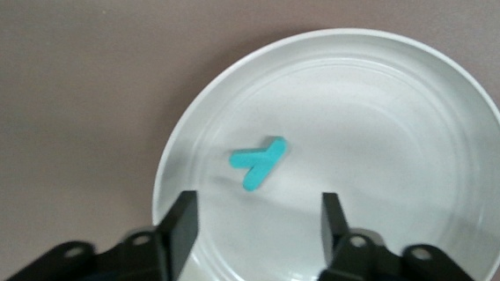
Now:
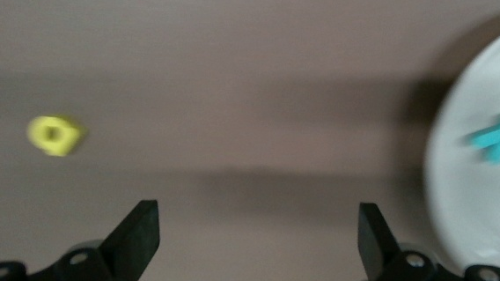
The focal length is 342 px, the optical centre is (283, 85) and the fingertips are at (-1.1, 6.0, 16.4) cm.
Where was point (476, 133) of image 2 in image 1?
[239, 151]
